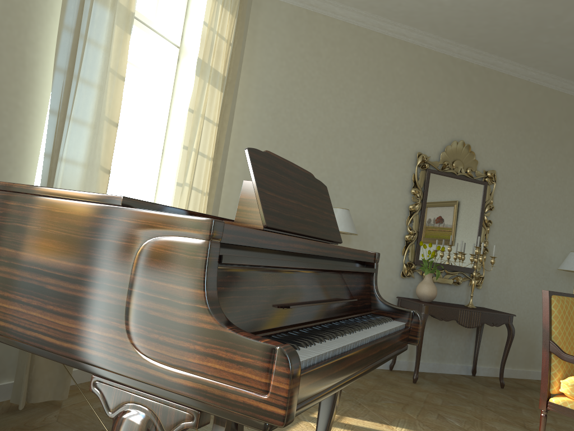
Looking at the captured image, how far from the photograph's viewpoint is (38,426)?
2.60 m

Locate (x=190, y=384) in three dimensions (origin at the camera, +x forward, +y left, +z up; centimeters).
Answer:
(111, 21, -38)

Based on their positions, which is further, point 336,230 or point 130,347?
point 336,230

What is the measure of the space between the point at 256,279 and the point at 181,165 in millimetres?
2600

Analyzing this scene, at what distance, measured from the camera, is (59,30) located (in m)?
2.77

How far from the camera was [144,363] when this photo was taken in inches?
46.0

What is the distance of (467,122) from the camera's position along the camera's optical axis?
5.62 metres

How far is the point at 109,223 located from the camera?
1.27 metres

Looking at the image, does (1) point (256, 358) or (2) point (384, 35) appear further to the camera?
(2) point (384, 35)

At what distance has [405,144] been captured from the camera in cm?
535

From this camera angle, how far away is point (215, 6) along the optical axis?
3991 millimetres

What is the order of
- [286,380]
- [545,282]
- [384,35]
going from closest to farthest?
1. [286,380]
2. [384,35]
3. [545,282]

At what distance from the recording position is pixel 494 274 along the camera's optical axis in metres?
5.73

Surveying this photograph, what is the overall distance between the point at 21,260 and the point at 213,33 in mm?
3056

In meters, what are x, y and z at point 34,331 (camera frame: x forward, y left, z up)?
(1.33, 0.68, -0.31)

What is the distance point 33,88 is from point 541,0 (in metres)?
4.18

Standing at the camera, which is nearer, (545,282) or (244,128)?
(244,128)

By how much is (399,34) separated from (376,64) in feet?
1.41

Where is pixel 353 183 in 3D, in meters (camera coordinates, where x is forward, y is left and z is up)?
(5.14, -0.69, 0.33)

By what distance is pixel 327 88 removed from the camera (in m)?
5.05

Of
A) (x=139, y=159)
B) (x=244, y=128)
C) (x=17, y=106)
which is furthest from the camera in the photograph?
(x=244, y=128)

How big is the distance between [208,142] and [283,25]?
5.33 feet

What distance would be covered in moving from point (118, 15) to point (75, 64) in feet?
1.54
